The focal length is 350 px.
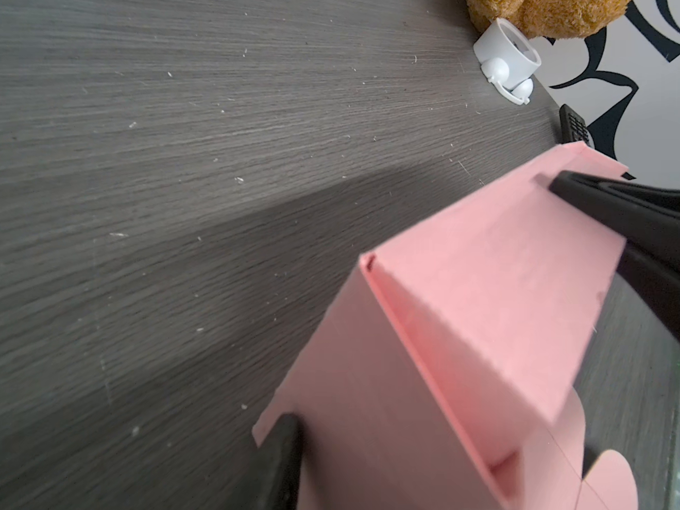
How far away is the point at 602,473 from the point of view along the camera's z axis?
0.22 meters

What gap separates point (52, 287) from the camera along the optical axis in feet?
0.43

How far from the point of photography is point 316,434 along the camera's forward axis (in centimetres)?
9.0

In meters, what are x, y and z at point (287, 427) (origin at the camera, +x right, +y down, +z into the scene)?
(-0.012, 0.039, 0.088)

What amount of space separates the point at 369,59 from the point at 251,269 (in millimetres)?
233

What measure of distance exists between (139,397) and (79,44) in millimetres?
164

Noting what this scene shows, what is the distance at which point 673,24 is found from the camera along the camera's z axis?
0.46 m

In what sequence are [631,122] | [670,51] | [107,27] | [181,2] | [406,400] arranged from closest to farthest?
1. [406,400]
2. [107,27]
3. [181,2]
4. [670,51]
5. [631,122]

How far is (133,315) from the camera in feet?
0.45

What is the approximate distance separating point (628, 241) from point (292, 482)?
110 mm

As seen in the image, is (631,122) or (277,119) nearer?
(277,119)

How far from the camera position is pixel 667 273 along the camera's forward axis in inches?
3.48

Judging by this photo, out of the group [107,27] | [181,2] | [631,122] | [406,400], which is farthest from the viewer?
[631,122]

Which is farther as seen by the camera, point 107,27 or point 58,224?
point 107,27

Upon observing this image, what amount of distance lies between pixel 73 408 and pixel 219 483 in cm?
5.3

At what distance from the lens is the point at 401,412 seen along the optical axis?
65 millimetres

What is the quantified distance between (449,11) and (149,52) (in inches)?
17.83

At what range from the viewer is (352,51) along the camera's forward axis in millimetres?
299

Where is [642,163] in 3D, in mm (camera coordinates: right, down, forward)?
(505, -143, 539)

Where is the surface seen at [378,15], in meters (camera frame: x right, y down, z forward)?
(0.043, -0.241, 0.357)

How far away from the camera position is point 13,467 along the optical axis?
0.11m

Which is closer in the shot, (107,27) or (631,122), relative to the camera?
(107,27)

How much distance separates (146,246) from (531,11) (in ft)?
1.77
